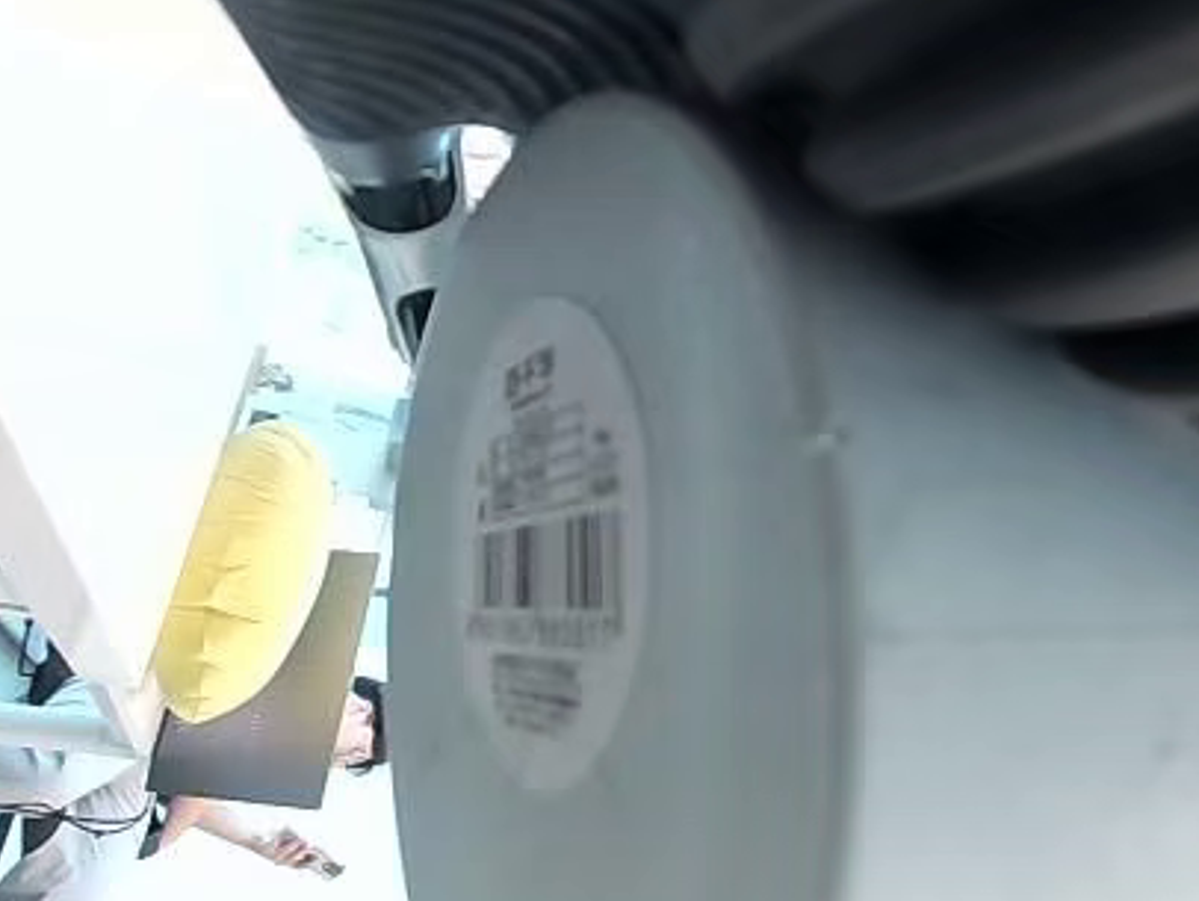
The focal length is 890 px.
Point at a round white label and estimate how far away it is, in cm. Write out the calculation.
Position in the image: (553, 542)
Edges: (552, 299), (552, 790)
Span in pixels = 790 - 299 = 491 px
True span ~ 4.3 cm
Depth = focal length * true span / span in pixels = 890 * 4.3 / 491 = 7.8 cm
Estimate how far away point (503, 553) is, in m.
0.085
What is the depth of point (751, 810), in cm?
5.7
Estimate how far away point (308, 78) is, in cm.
8.9
